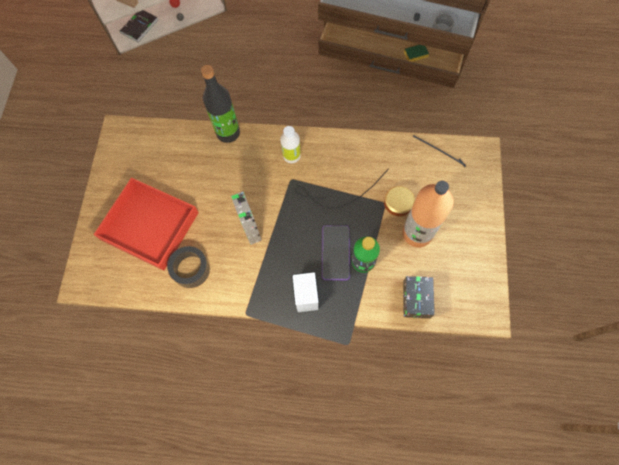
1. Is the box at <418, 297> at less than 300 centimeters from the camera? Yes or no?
Yes
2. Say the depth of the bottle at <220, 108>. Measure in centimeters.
136 centimeters
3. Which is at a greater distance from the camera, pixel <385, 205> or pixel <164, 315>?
Pixel <164, 315>
